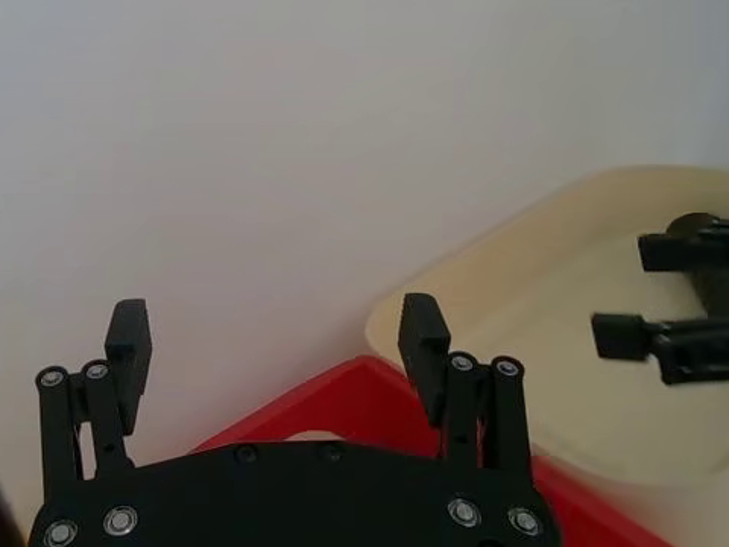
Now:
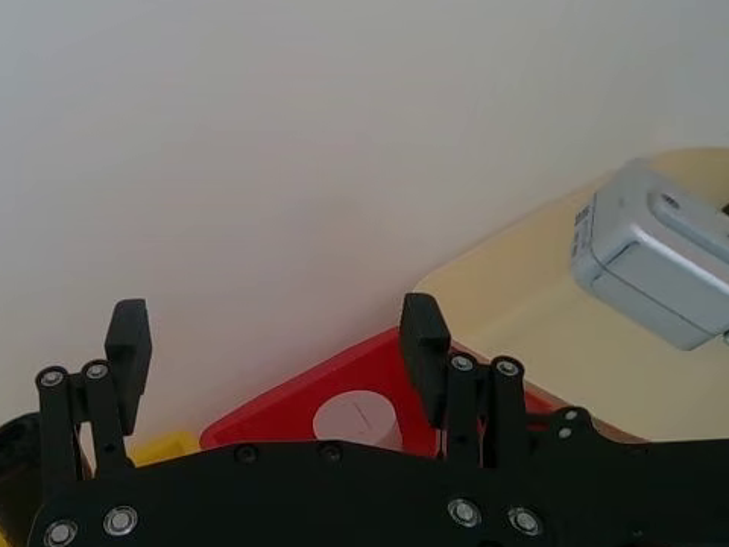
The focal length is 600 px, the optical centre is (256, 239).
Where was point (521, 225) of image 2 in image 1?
[476, 248]
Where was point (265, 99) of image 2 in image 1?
[206, 129]
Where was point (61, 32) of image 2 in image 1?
out of view
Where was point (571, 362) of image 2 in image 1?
[530, 387]
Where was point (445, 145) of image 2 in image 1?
[396, 170]
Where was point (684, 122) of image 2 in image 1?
[629, 140]
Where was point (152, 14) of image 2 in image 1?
[82, 42]
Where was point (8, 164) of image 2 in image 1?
out of view
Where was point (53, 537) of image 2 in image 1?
on the gripper
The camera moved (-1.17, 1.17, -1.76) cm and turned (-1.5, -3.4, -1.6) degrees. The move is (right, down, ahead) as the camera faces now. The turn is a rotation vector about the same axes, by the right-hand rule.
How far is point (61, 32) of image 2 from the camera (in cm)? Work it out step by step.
Same point in image 1: out of view, so can't triangulate
Estimated depth ≈ 31.4 cm
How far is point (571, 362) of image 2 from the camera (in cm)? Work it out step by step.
Same point in image 1: (530, 387)
Lens distortion: small
Without the rotation = (530, 387) rotated by (1.5, 3.4, 1.6) degrees = (568, 383)
Disparity in y = 383 − 362 = 21 px
Pixels from centre = 383 − 239 = 144 px
Depth = (focal length × move down − pixels from centre × move ahead) ÷ disparity = (600 × 1.17 − 144 × (-1.76)) ÷ 21 = (702 − (-253.44)) ÷ 21 = 955.44 ÷ 21 = 45.5 cm
